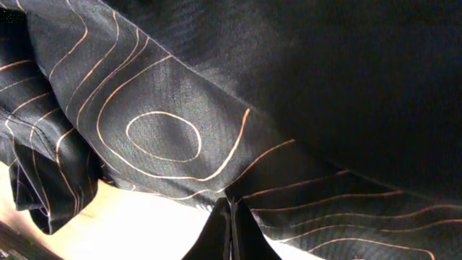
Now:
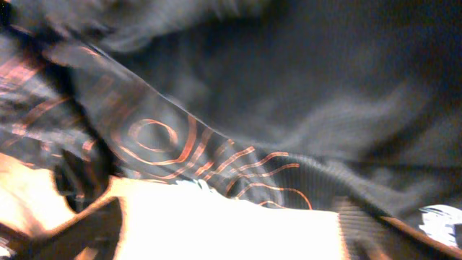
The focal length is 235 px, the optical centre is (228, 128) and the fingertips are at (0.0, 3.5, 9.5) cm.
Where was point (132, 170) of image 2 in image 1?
[125, 181]
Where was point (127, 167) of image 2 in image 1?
[117, 177]
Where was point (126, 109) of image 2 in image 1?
[113, 85]
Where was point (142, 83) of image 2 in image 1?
[141, 38]
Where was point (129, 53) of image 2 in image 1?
out of view
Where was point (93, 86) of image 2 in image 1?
[56, 44]
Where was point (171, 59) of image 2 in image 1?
out of view
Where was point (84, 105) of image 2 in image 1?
[48, 76]
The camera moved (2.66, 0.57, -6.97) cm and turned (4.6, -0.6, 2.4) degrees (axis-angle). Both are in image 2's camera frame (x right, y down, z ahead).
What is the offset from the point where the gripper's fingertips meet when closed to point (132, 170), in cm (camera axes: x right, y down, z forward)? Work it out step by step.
Match in image 1: (125, 181)
Lens distortion: small
Without the rotation = (125, 181) rotated by (-4.6, 0.6, -2.4) degrees = (128, 205)
Disparity in y = 205 - 170 = 35 px
Pixels from centre = 205 - 128 = 77 px
Depth = (focal length * move down - pixels from centre * move ahead) / disparity = (235 * 0.57 - 77 * (-6.97)) / 35 = (133.95 - (-536.69)) / 35 = 670.64 / 35 = 19.2 cm
Right of the camera = (x - centre x) * depth / focal length = (132 - 228) * 19.2 / 235 = -7.8 cm
Down from the camera = (y - centre y) * depth / focal length = (170 - 128) * 19.2 / 235 = 3.4 cm
From the fingertips = (right, down, depth) - fingertips = (-7.8, 3.4, 19.2) - (0.0, 3.5, 9.5) = (-7.8, -0.1, 9.7) cm
If I closed now, would that point be between the fingertips? no
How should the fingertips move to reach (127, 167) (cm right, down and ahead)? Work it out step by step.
Match in image 1: (117, 177)
Lens distortion: small
Without the rotation = (117, 177) rotated by (-4.6, 0.6, -2.4) degrees = (120, 201)
Disparity in y = 201 - 167 = 34 px
Pixels from centre = 201 - 128 = 73 px
Depth = (focal length * move down - pixels from centre * move ahead) / disparity = (235 * 0.57 - 73 * (-6.97)) / 34 = (133.95 - (-508.81)) / 34 = 642.76 / 34 = 18.9 cm
Right of the camera = (x - centre x) * depth / focal length = (127 - 228) * 18.9 / 235 = -8.1 cm
Down from the camera = (y - centre y) * depth / focal length = (167 - 128) * 18.9 / 235 = 3.1 cm
From the fingertips = (right, down, depth) - fingertips = (-8.1, 3.1, 18.9) - (0.0, 3.5, 9.5) = (-8.1, -0.4, 9.4) cm
If I closed now, would that point be between the fingertips? no
